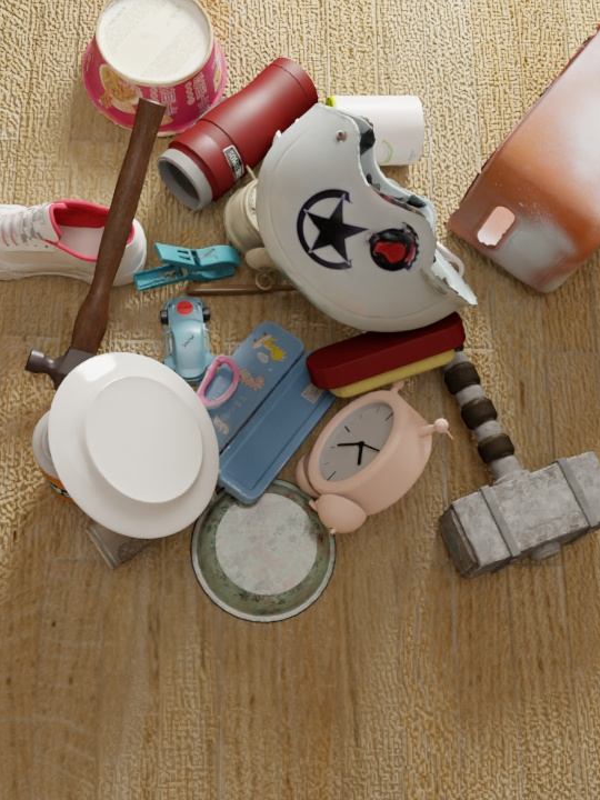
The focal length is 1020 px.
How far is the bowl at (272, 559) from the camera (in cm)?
108.3
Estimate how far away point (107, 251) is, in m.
1.068
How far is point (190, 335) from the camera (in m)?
1.134
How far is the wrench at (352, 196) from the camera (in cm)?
118.4
